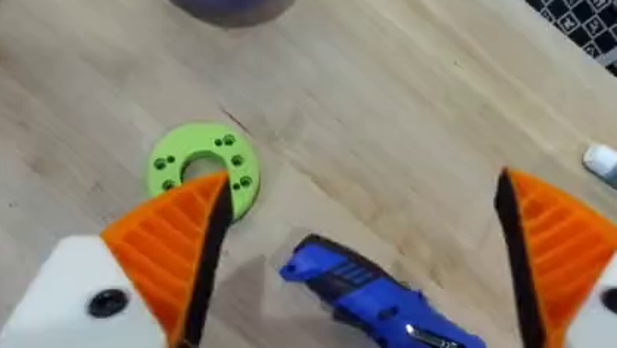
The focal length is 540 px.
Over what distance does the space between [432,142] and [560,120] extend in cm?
15.2

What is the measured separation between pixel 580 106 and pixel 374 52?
9.25 inches

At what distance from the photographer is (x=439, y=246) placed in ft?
1.606

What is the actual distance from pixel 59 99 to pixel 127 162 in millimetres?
77

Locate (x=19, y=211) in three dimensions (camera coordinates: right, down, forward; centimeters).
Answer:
(-22.1, 2.9, 43.6)

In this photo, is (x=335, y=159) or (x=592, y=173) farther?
(x=592, y=173)

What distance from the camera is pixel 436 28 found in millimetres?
548

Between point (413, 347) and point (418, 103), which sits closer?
point (413, 347)

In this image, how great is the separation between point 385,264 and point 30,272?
0.922 feet

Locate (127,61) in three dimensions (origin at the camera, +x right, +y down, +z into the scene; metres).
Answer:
(-0.156, -0.098, 0.480)

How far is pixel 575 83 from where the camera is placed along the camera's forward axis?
1.851 feet

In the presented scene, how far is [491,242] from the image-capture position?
1.642ft

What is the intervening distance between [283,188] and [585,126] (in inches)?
13.08

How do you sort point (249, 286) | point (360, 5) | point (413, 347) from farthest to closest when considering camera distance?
point (360, 5), point (249, 286), point (413, 347)

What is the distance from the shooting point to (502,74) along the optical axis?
54.9 cm

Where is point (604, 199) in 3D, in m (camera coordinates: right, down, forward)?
(0.306, 0.027, 0.536)

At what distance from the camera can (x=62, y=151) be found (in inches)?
17.80

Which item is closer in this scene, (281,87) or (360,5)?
(281,87)

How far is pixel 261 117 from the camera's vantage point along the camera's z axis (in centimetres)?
48.9

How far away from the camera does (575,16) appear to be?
1523 mm

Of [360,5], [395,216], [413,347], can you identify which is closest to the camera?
[413,347]

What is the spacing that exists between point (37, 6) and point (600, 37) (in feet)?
4.965

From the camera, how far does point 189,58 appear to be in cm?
49.1
